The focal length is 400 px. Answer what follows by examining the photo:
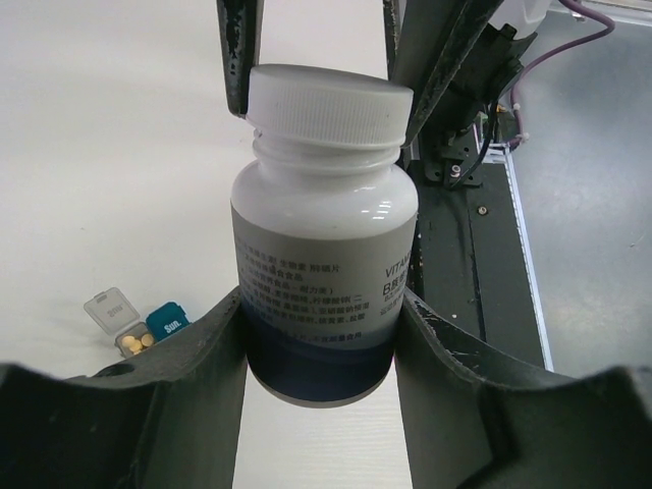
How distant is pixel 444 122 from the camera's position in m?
0.460

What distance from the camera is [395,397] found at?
359 mm

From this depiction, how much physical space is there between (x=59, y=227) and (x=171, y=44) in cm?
26.3

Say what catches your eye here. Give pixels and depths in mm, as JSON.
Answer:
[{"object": "containers", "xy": [153, 326], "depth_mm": 332}, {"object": "white cap", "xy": [331, 101], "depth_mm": 80}]

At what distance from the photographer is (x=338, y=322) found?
0.103 metres

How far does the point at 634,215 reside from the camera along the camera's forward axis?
479 mm

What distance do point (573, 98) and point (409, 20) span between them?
1.865ft

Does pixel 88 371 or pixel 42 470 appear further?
pixel 88 371

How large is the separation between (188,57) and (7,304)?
33.1 cm

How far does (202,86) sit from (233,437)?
1.462ft

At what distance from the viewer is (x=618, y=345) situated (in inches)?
15.99

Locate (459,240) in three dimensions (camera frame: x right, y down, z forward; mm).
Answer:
(141, -7, 429)

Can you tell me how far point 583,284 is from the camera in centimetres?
42.9

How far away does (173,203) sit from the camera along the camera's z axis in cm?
40.2

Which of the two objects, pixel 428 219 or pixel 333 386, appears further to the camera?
pixel 428 219

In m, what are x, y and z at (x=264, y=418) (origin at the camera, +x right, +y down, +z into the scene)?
(-0.055, 0.144, 0.335)

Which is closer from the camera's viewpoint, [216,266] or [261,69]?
[261,69]

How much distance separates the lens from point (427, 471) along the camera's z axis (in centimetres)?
9.0
